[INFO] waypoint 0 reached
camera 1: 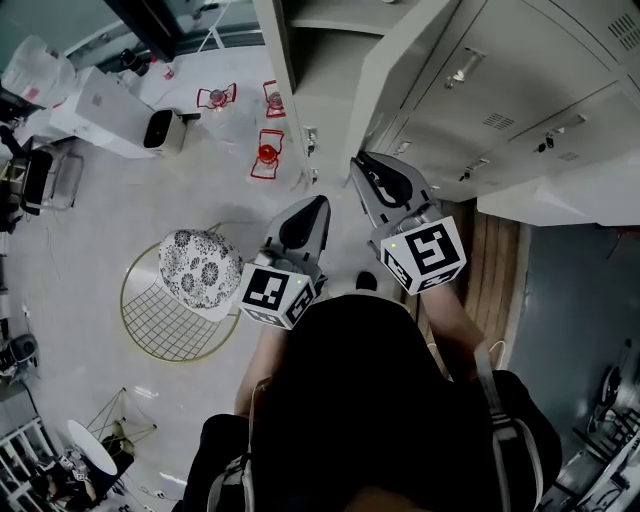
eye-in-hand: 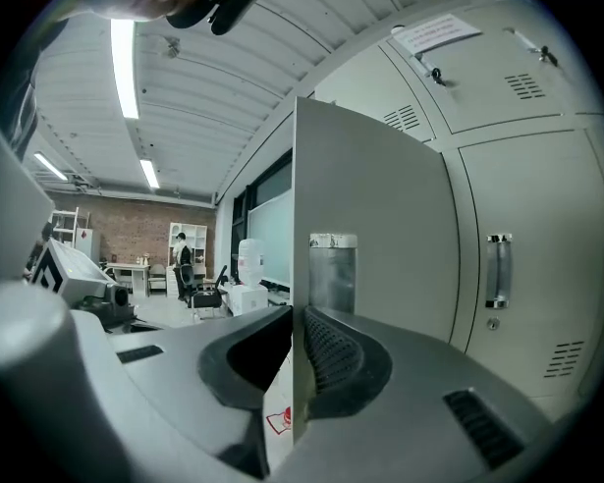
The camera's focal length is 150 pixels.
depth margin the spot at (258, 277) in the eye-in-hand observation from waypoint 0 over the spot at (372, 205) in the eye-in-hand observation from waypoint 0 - 132.9 cm.
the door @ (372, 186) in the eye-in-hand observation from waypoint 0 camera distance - 12.4 cm.
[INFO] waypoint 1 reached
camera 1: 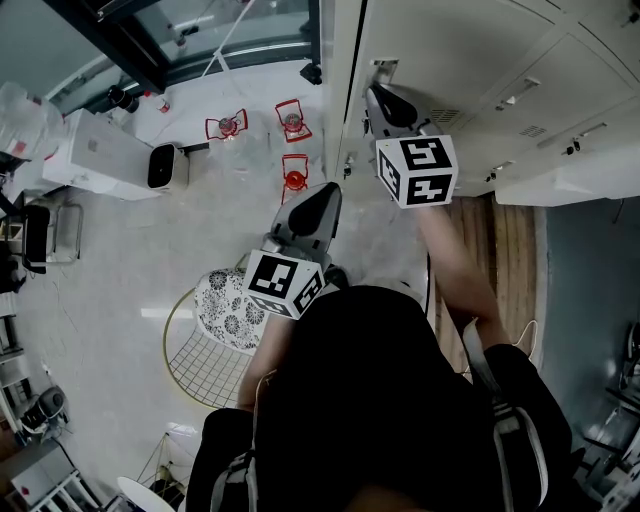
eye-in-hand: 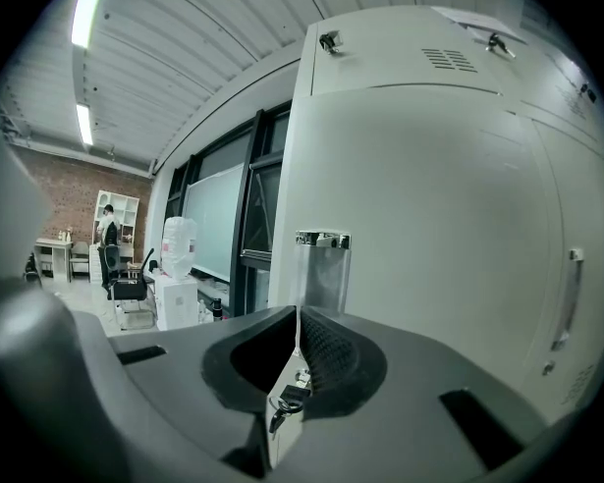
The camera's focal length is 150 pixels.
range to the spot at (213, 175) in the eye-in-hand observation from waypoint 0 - 291.9 cm.
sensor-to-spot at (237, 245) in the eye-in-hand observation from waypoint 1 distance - 119.9 cm.
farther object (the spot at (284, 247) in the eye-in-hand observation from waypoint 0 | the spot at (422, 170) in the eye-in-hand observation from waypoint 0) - The spot at (284, 247) in the eye-in-hand observation from waypoint 0.
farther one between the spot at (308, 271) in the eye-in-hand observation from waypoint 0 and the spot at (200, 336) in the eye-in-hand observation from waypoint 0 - The spot at (308, 271) in the eye-in-hand observation from waypoint 0.
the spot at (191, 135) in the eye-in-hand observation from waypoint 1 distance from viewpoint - 162.0 cm.
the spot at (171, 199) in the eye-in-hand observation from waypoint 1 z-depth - 237.0 cm.
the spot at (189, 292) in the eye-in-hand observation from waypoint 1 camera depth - 95.5 cm.
